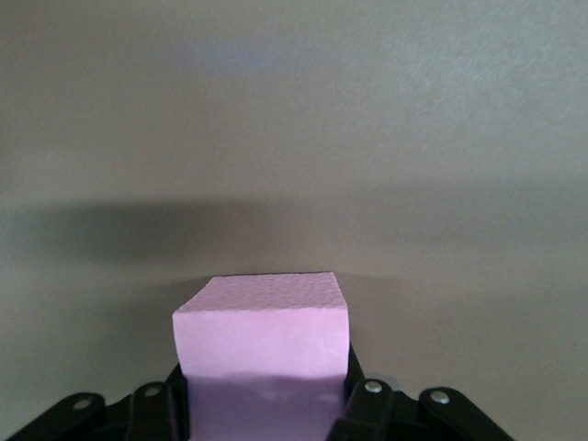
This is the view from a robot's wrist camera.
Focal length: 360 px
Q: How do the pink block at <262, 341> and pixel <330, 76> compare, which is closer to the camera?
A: the pink block at <262, 341>
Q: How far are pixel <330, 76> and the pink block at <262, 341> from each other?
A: about 4.6 inches
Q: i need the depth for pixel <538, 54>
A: about 6.1 inches
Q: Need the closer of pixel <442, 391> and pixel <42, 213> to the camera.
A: pixel <442, 391>
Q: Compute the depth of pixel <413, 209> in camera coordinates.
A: about 6.8 inches
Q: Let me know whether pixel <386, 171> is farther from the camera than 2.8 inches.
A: yes
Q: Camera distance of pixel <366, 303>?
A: about 7.2 inches
